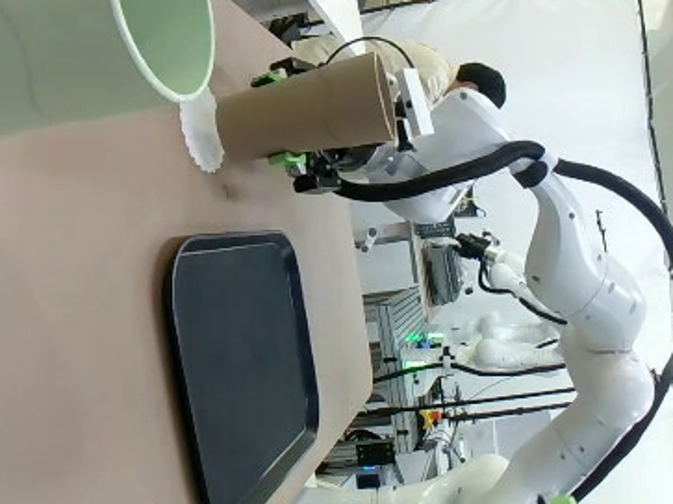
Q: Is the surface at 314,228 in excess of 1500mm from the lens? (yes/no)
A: no
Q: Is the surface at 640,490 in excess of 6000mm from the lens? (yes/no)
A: no
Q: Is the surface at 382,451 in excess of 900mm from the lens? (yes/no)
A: yes
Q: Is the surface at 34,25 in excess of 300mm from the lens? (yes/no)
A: no
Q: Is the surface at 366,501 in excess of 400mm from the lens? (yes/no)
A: yes
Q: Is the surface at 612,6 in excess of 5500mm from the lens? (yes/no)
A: no
